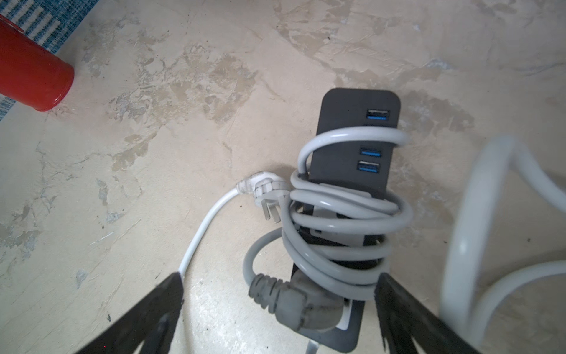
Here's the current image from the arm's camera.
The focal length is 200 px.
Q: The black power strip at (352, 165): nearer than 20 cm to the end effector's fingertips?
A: yes
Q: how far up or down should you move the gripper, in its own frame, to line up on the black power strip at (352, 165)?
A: 3.6 cm up
